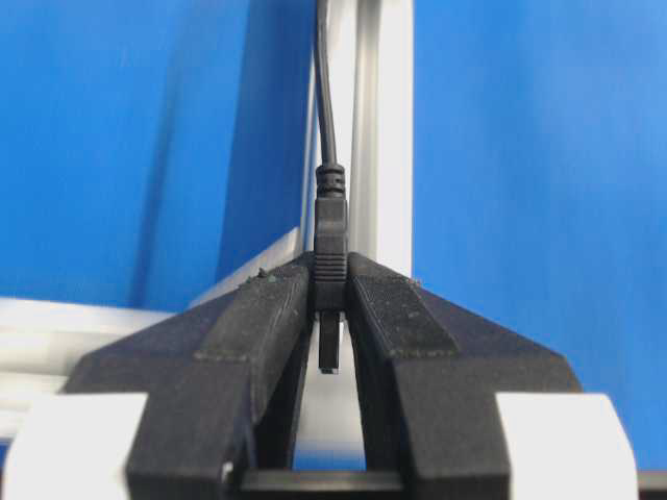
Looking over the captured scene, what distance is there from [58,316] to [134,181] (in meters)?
0.061

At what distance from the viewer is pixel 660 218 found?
0.786 feet

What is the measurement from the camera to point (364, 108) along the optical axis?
192 mm

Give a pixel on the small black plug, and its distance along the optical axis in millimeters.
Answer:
(328, 245), 146 millimeters

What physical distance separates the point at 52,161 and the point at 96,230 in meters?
0.026

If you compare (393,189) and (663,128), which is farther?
(663,128)

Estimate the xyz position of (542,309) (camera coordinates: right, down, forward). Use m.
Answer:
(0.072, 0.021, 0.217)

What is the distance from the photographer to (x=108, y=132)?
20.9cm

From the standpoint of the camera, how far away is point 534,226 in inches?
8.97

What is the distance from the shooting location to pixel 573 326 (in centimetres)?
21.7

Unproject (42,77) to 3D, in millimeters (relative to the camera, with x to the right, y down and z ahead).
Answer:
(-89, -54, 211)

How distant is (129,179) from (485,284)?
118mm

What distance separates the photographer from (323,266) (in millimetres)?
143

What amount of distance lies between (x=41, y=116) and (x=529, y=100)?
171mm

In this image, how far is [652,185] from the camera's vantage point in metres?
0.244

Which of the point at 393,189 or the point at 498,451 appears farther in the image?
the point at 393,189

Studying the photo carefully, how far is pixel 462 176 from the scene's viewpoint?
0.753 ft

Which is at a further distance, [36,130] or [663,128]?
[663,128]
